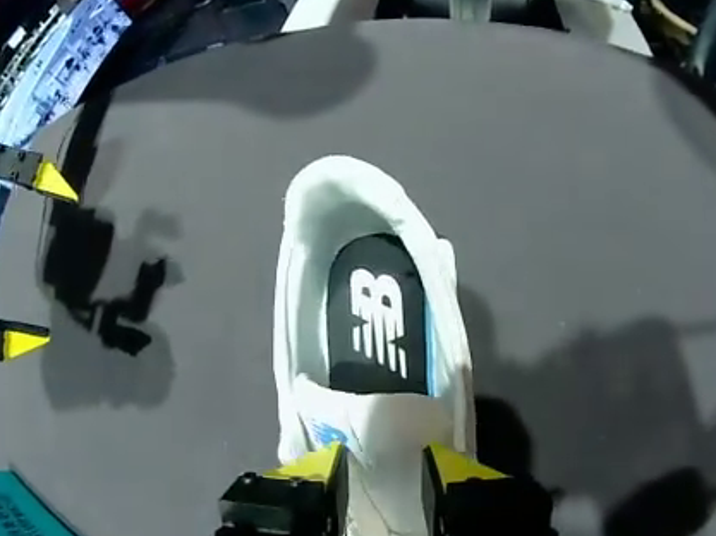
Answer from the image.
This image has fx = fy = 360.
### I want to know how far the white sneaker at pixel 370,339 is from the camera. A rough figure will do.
The depth is 0.19 meters.

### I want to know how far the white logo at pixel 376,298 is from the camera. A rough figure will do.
The depth is 0.20 meters.

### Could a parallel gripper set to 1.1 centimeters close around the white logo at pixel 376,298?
no

